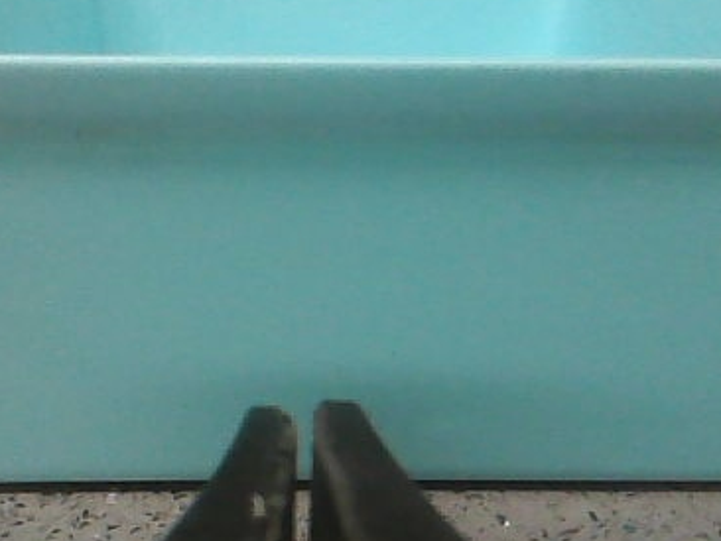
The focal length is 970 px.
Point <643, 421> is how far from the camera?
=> Approximately 21.8 centimetres
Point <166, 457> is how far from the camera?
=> Approximately 21.5 centimetres
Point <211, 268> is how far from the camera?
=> Approximately 18.8 centimetres
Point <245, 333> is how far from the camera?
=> Approximately 19.7 centimetres
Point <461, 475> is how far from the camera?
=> Approximately 22.5 centimetres
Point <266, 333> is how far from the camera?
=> Approximately 19.7 centimetres
